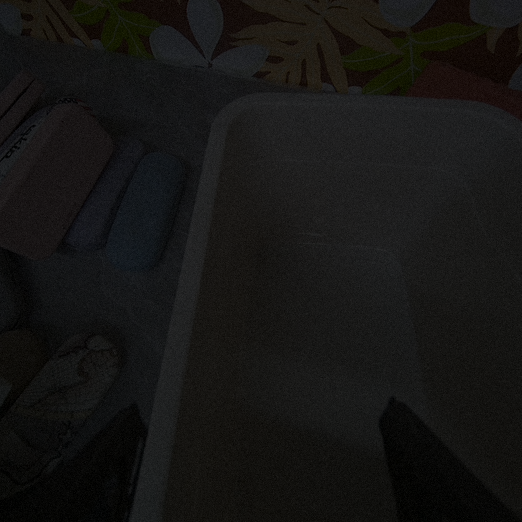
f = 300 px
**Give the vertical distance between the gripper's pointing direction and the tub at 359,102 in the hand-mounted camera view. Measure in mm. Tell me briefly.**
About 83 millimetres up.

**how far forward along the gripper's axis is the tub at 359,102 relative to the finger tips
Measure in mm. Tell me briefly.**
Looks like 176 millimetres.

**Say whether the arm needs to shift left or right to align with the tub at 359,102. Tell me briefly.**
Right, as far as I can tell.

